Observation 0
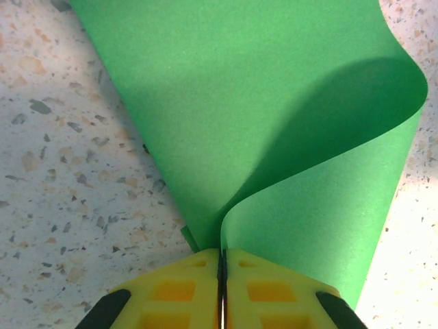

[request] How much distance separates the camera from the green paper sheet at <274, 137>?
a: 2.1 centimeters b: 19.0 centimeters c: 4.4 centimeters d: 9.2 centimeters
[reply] d
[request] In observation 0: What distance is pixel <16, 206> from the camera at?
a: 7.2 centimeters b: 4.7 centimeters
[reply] a
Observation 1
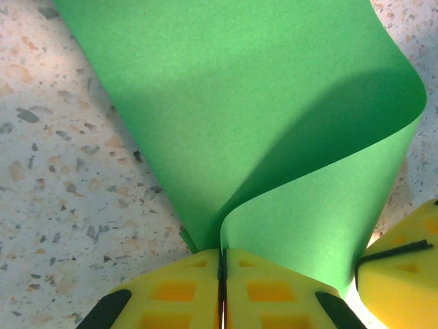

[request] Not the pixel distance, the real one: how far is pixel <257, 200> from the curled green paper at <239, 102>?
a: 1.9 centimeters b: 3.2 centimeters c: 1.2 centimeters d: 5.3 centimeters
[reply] b
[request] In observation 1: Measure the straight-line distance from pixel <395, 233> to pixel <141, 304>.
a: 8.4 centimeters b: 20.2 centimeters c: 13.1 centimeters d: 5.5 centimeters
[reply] a
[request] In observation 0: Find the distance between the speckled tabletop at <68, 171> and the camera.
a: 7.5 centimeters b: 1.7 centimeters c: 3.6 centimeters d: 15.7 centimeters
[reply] a
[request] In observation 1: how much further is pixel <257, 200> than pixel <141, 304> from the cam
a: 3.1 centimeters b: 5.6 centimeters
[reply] a
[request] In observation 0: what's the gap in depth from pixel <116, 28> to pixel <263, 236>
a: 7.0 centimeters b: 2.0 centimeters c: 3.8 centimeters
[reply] b
